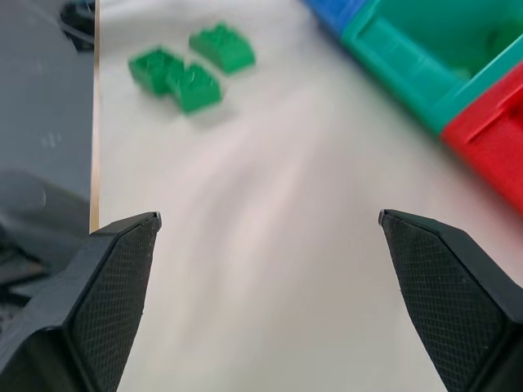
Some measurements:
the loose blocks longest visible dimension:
52 millimeters
